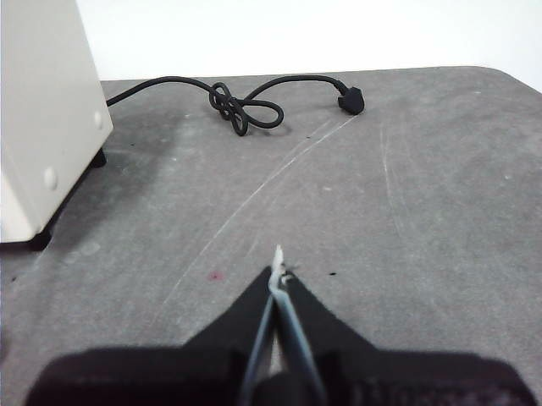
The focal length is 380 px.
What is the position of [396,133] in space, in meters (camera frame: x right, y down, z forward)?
(0.144, -0.083, 0.463)

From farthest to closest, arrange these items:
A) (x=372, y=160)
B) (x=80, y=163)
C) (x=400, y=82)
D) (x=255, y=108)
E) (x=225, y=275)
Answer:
1. (x=400, y=82)
2. (x=255, y=108)
3. (x=372, y=160)
4. (x=80, y=163)
5. (x=225, y=275)

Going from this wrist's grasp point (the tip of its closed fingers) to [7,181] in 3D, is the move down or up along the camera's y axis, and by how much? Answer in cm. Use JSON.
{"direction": "up", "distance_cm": 4.0}

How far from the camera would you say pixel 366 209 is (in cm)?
33.7

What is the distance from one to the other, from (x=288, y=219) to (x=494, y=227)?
6.57 inches

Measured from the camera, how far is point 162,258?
0.962ft

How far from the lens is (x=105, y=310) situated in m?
0.254

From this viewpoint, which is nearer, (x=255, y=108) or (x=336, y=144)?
(x=336, y=144)

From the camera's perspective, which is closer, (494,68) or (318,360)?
(318,360)

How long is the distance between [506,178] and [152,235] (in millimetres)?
332

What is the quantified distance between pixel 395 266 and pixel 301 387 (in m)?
0.210

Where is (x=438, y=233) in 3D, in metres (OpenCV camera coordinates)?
(0.129, 0.025, 0.307)

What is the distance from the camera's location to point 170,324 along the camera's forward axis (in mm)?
244

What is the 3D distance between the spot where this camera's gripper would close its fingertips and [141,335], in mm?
146

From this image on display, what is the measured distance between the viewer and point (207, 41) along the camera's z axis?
2.124 ft

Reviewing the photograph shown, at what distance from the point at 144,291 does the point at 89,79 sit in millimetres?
244

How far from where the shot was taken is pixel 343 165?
404 millimetres

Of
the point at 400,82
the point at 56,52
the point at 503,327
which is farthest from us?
the point at 400,82

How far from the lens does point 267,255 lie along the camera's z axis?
0.293 m

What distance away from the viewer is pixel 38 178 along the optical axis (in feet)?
0.958

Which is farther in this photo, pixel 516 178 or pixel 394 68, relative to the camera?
pixel 394 68

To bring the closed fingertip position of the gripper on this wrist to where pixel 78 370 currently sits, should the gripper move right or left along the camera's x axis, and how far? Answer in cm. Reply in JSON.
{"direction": "left", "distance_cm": 2.7}

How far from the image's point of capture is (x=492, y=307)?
24.6cm

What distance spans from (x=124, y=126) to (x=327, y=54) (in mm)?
363

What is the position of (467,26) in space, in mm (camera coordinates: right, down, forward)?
(313, -290, 634)

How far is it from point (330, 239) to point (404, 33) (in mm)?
490

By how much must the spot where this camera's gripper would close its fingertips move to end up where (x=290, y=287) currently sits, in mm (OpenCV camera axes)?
(4, -1, -25)
